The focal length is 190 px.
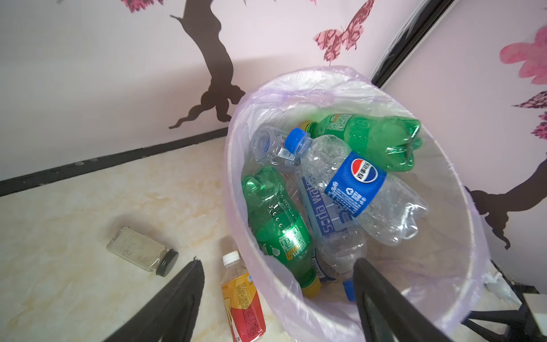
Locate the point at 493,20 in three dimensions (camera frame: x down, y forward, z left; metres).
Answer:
(-0.348, 0.490, -0.561)

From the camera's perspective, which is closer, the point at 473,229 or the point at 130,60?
the point at 473,229

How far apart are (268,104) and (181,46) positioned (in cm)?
22.8

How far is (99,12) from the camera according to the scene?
0.252 meters

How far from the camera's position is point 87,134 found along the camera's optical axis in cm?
37.6

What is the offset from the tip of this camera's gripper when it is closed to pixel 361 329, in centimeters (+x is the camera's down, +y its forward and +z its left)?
(5.3, 3.4, -5.8)

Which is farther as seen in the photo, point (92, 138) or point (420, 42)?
point (420, 42)

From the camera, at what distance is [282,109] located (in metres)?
0.254

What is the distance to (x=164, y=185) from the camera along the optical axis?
1.376ft

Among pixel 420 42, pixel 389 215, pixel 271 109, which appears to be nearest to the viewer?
pixel 389 215

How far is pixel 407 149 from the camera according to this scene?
8.26 inches

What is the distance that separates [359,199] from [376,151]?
5.9 centimetres

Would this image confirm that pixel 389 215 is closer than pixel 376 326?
No

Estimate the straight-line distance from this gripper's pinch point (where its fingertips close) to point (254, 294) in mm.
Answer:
290

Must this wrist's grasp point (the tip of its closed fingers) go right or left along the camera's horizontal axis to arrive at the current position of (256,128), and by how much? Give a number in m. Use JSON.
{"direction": "left", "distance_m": 0.024}

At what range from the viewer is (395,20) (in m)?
0.576

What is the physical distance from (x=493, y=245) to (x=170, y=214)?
949 millimetres

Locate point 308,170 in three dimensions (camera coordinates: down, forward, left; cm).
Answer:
(0.7, 23.4, -4.1)

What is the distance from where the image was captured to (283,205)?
0.226m

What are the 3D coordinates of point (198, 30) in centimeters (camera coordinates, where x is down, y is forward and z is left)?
(-21.5, 32.8, 13.3)

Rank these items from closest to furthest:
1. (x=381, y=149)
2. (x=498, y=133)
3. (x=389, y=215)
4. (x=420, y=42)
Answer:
(x=389, y=215) → (x=381, y=149) → (x=498, y=133) → (x=420, y=42)

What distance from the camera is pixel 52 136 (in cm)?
34.8

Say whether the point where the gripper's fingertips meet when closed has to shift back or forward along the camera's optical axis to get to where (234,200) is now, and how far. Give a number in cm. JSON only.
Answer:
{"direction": "forward", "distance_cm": 5.8}

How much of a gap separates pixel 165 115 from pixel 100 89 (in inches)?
4.61

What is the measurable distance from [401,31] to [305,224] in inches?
29.58

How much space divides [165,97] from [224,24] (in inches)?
7.06

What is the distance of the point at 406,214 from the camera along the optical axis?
0.627 feet
